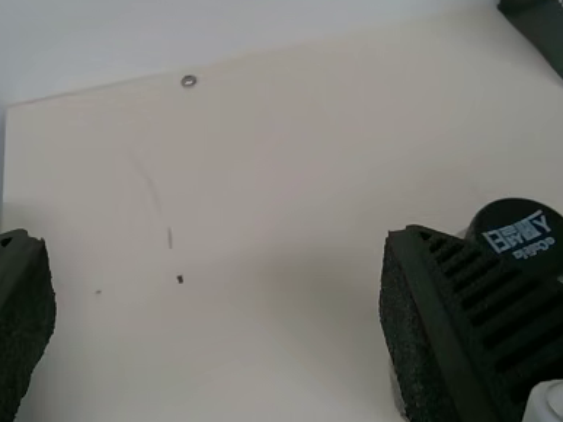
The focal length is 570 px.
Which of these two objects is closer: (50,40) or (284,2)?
(50,40)

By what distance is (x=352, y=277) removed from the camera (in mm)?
398

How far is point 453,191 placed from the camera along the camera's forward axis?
1.435 ft

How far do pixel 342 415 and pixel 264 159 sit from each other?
20.9cm

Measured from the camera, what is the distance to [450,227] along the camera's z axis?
16.48 inches

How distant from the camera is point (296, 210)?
1.419ft

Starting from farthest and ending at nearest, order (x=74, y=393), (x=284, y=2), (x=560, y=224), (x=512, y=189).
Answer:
(x=284, y=2)
(x=512, y=189)
(x=74, y=393)
(x=560, y=224)

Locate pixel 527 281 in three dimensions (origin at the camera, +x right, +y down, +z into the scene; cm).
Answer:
(4.1, 1.2, 9.8)

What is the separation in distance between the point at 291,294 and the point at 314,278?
20mm

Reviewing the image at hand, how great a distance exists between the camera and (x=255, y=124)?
486 millimetres

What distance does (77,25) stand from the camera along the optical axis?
469 mm

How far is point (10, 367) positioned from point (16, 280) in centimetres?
1.5

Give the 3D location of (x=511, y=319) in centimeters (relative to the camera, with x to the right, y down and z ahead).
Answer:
(3.5, 1.7, 9.0)

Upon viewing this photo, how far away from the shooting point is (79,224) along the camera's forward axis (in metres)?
0.432

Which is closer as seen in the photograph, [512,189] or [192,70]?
[512,189]

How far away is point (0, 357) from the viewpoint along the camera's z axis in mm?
93

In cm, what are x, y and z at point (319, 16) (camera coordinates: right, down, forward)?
(3.5, -18.2, 52.7)

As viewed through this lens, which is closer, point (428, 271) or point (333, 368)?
point (428, 271)

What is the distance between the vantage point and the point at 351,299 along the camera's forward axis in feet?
1.274

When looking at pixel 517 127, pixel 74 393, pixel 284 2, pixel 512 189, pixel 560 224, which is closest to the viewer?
pixel 560 224

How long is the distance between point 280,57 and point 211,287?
0.246 meters

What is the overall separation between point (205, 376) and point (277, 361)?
0.046 meters

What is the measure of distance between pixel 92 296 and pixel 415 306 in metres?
0.338
